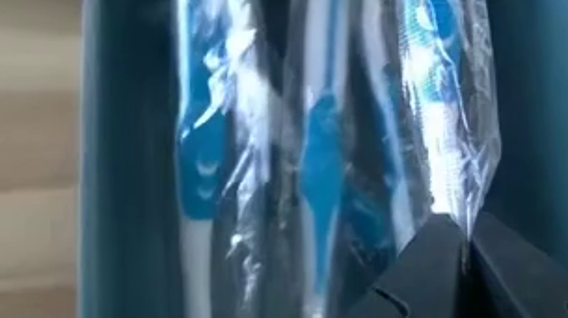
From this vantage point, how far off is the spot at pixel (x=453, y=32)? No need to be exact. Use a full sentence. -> The depth of the spot at pixel (x=453, y=32) is 5 in.
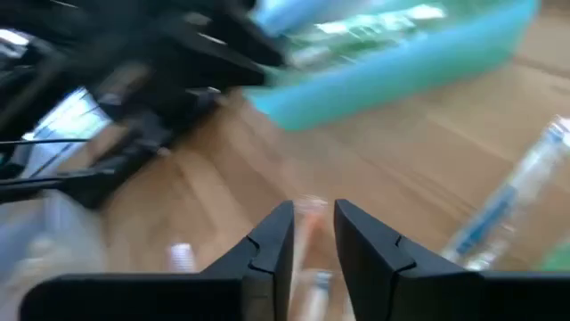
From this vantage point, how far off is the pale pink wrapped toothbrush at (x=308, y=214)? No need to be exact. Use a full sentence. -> The depth of the pale pink wrapped toothbrush at (x=308, y=214) is 10 in.
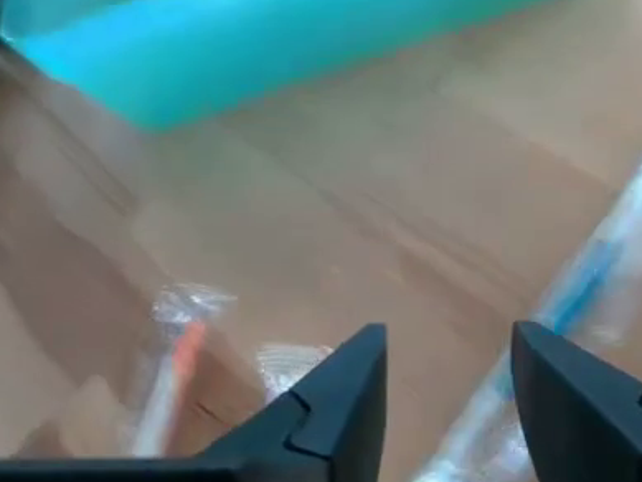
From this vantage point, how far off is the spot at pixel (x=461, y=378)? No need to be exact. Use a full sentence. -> The depth of the spot at pixel (x=461, y=378) is 7 in.
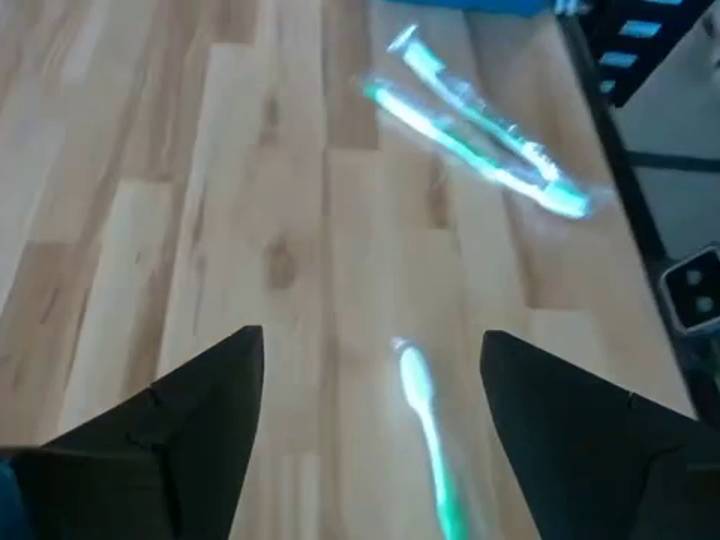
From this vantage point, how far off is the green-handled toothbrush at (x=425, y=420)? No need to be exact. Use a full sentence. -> The depth of the green-handled toothbrush at (x=425, y=420) is 10 in.
